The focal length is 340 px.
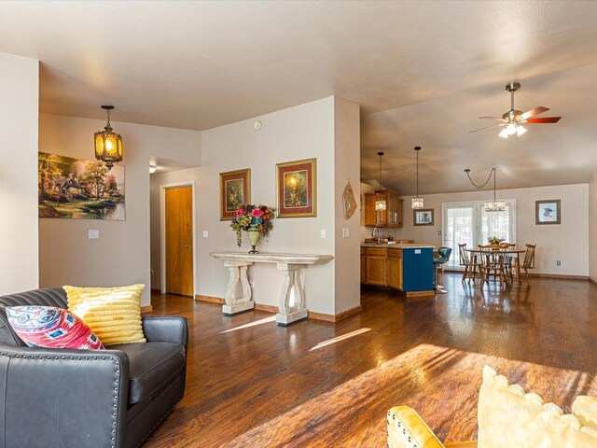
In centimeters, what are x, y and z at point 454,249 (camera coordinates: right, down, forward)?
(451, 74, 977)

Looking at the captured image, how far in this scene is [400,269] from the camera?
20.0ft

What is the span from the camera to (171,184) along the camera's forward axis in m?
6.26

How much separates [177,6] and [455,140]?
5704 mm

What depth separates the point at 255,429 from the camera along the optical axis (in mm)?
1981

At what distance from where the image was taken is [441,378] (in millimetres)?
2648

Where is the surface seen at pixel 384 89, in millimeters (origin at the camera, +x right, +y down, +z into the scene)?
(1053, -1645, 4125)

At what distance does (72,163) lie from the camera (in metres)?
4.47

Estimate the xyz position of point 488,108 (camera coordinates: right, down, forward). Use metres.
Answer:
(2.88, -1.75, 5.13)

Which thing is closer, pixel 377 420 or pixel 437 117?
pixel 377 420

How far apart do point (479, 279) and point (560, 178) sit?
308 centimetres

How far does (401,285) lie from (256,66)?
4.40m

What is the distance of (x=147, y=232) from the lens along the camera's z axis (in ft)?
17.0

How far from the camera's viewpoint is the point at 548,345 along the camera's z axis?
132 inches

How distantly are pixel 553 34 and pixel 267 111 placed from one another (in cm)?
327

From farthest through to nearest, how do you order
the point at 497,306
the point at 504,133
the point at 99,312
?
the point at 497,306
the point at 504,133
the point at 99,312

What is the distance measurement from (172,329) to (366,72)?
3120mm

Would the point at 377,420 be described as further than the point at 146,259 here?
No

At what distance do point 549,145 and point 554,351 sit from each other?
4.88m

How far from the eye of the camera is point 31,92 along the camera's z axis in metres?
3.03

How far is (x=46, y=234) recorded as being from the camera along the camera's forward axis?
166 inches

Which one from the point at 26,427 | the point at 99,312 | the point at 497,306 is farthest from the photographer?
the point at 497,306
